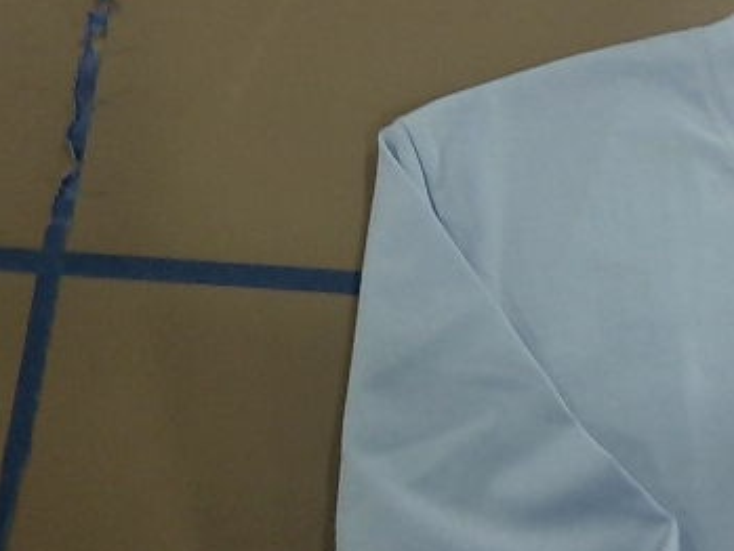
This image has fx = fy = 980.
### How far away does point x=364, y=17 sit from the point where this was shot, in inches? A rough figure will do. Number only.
17

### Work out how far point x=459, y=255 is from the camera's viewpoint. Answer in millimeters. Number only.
403

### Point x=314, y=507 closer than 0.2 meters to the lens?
no

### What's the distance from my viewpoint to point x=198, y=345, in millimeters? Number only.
399

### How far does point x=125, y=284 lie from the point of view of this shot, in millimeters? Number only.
405

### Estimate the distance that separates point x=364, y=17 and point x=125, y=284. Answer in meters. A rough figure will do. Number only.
0.16

